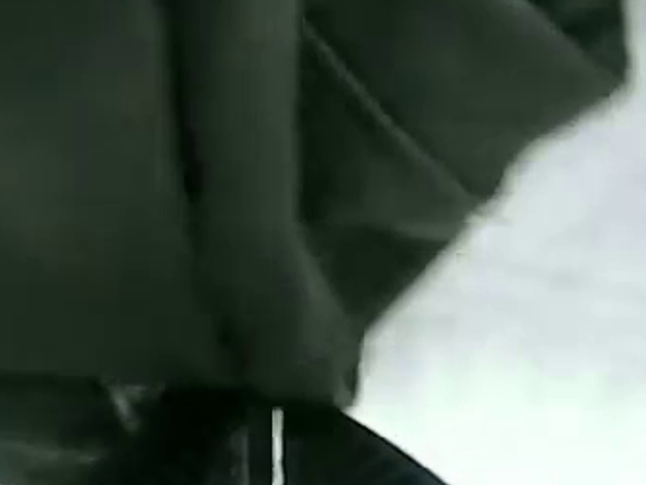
Q1. In this picture, how far from the camera is the spot at (401, 367)?
A1. about 11.9 centimeters

Q2. The spot at (597, 313) — depth?
A2. about 11.6 centimeters

Q3. So is the spot at (484, 361) further from the camera than 27 centimeters, would you say? Answer yes or no.
A3. no

Q4. What is the Euclidean distance between the spot at (645, 81) and the spot at (562, 443)?
A4. about 5.1 centimeters

Q5. how far apart the spot at (572, 380) and the spot at (401, 367)
A5. about 2.4 centimeters

Q6. What's the distance to the spot at (645, 81) from the camera position?
A6. about 10.6 centimeters

Q7. Report the depth value at the spot at (562, 443).
A7. about 12.3 centimeters

